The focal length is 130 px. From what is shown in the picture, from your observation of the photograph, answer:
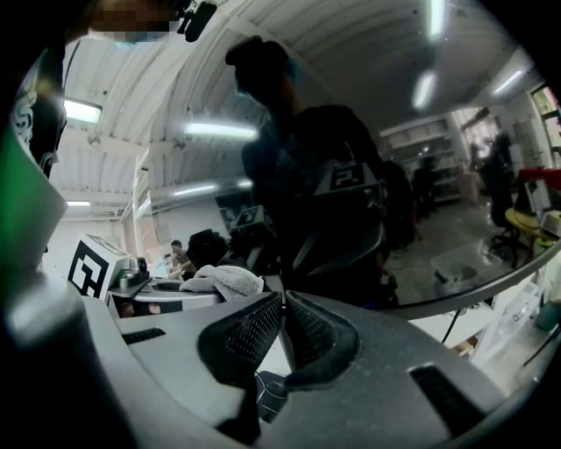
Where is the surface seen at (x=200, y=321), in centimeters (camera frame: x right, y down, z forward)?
(-4.0, 4.6, 4.9)

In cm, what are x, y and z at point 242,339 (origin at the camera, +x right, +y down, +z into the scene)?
(-2.3, 6.2, 5.8)

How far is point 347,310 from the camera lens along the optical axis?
6.6 centimetres

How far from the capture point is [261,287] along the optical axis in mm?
139

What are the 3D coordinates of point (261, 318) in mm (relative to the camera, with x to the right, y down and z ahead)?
(-14, 59, 74)

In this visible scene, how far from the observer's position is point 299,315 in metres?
0.084

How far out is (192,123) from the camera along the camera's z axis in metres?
1.166

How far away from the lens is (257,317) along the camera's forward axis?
70 millimetres

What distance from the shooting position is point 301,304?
3.28 inches

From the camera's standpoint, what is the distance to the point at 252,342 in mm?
65

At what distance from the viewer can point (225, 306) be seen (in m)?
0.070

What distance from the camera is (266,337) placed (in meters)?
0.078
